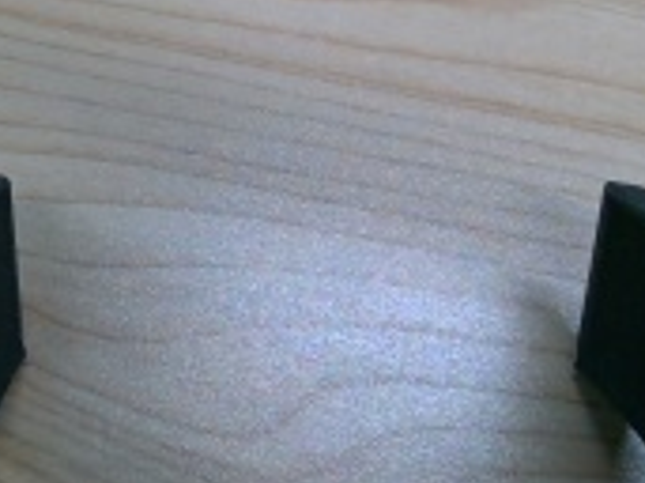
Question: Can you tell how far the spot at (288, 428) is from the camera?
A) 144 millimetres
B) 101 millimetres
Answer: B

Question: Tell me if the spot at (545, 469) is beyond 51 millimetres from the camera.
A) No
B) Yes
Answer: B

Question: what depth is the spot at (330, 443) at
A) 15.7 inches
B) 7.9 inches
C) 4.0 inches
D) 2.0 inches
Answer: C

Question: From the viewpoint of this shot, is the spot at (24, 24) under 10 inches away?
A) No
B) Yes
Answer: B

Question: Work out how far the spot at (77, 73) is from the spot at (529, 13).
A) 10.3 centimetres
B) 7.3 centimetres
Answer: B

